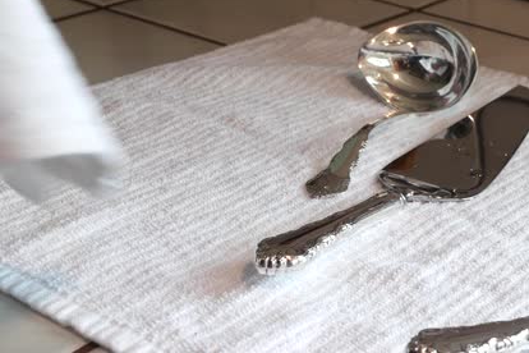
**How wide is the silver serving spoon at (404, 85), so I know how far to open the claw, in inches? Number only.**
2.3

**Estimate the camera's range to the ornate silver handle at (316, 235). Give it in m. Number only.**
0.826

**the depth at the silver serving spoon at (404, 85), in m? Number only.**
1.011

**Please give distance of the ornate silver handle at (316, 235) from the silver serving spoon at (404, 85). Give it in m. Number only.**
0.209

